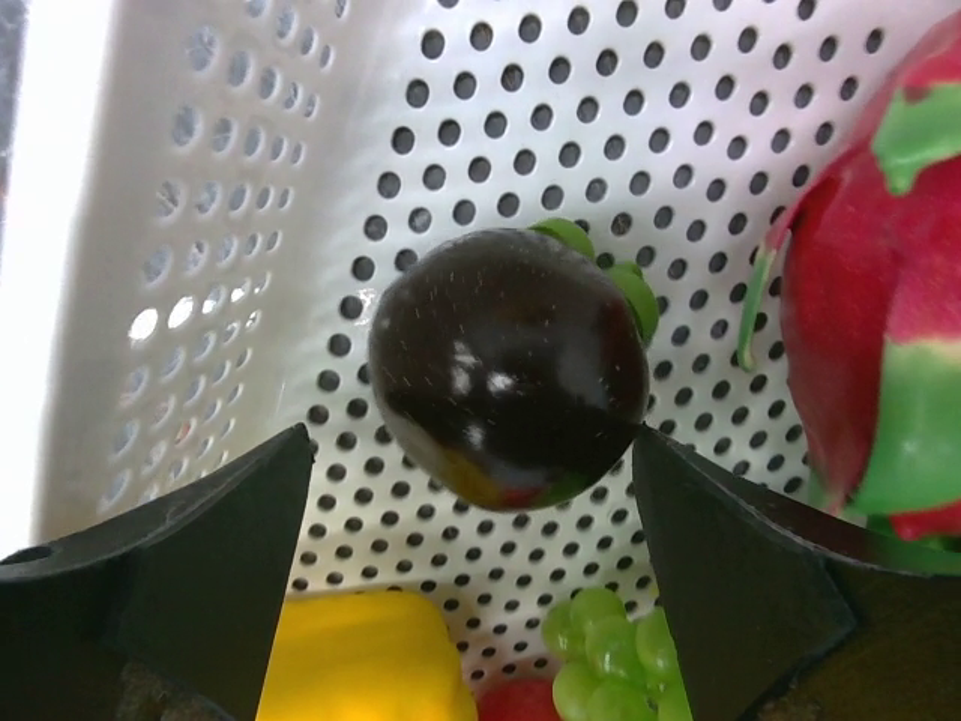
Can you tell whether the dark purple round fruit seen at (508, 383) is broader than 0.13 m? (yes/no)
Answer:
no
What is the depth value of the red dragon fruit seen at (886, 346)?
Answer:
I'd say 10.2 cm.
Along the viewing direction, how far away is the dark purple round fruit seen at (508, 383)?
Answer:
Somewhere near 11.4 cm.
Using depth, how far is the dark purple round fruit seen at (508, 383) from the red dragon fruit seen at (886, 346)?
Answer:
Around 6.7 cm.
